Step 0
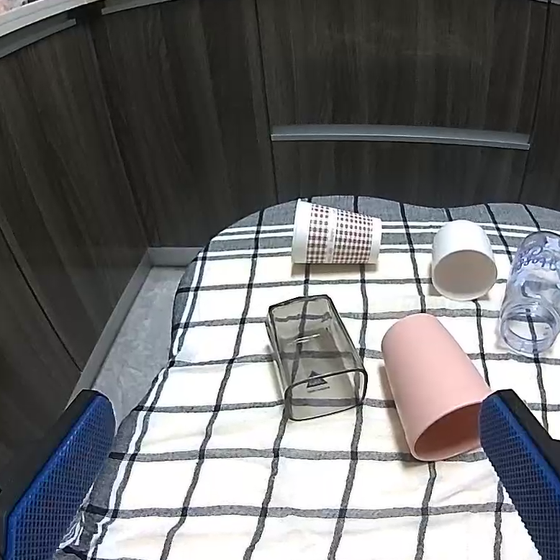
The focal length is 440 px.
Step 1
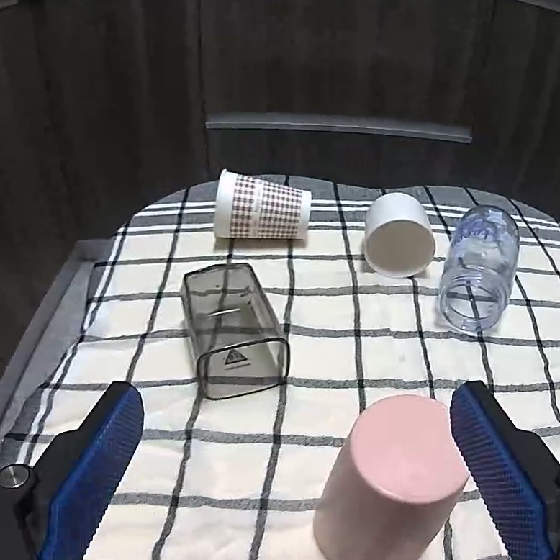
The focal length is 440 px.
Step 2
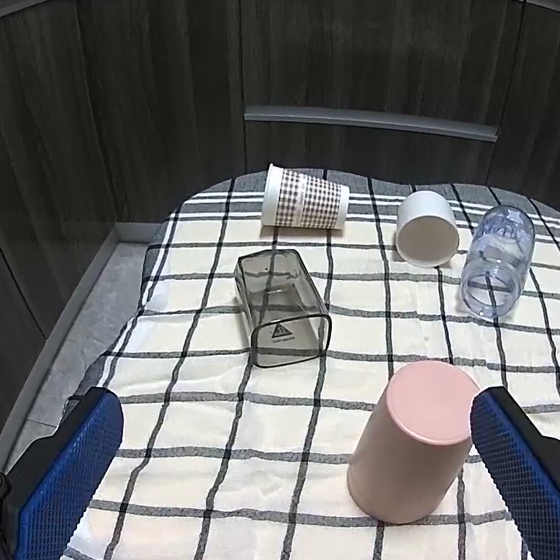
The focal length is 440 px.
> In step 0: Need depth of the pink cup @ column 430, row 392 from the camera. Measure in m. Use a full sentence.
Looking through the camera, the pink cup @ column 430, row 392 is about 0.296 m away.
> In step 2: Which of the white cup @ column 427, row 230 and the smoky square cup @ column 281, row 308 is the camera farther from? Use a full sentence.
Of the white cup @ column 427, row 230 and the smoky square cup @ column 281, row 308, the camera is farther from the white cup.
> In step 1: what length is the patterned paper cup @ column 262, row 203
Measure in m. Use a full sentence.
The longest side of the patterned paper cup @ column 262, row 203 is approximately 0.095 m.
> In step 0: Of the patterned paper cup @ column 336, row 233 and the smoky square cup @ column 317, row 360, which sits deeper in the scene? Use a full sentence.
Between the smoky square cup @ column 317, row 360 and the patterned paper cup @ column 336, row 233, the one that lies farther from the camera is the patterned paper cup.
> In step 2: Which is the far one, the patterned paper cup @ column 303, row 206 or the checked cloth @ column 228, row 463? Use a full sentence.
For the patterned paper cup @ column 303, row 206 versus the checked cloth @ column 228, row 463, the deeper object is the patterned paper cup.
